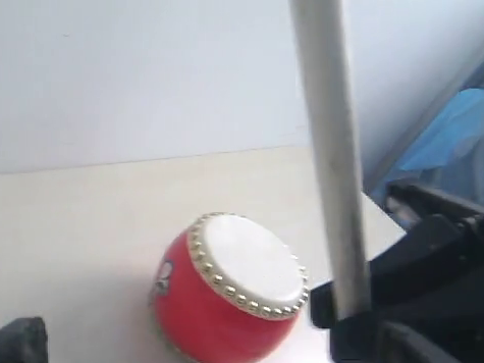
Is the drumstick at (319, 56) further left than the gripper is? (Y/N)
N
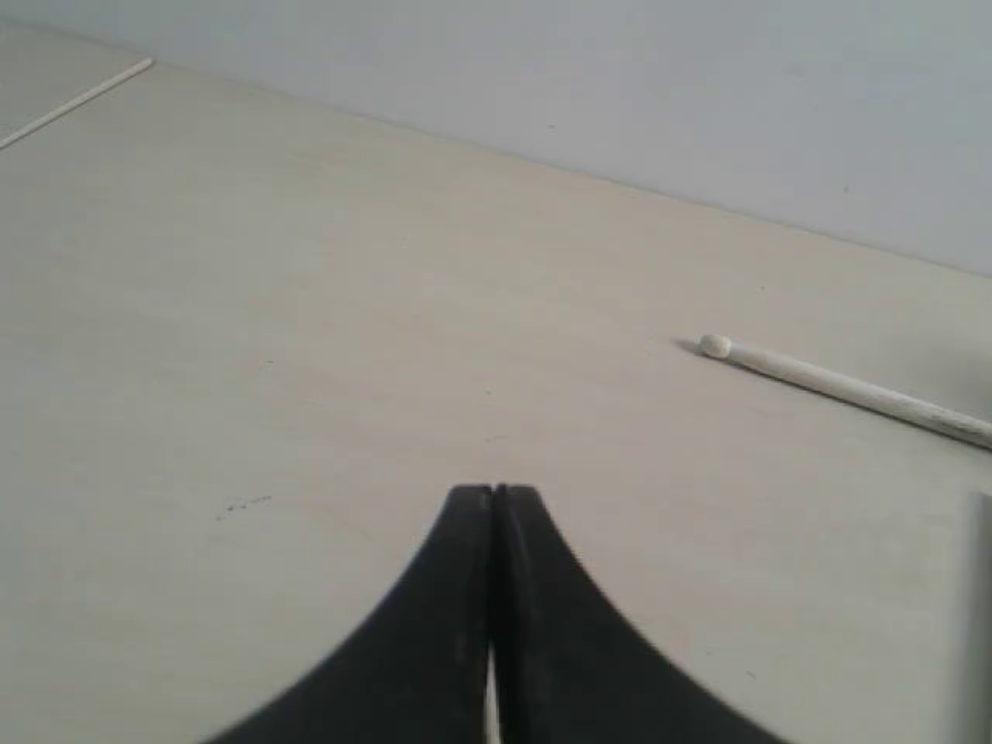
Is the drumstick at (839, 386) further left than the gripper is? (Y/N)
N
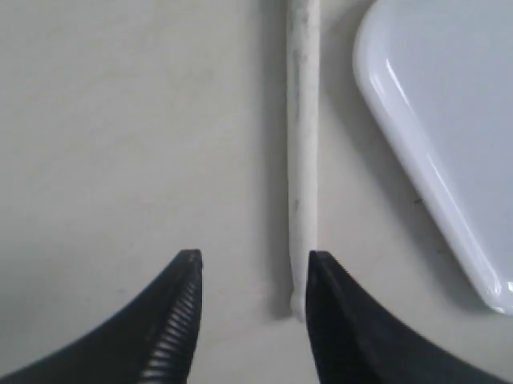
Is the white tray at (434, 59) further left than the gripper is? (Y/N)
N
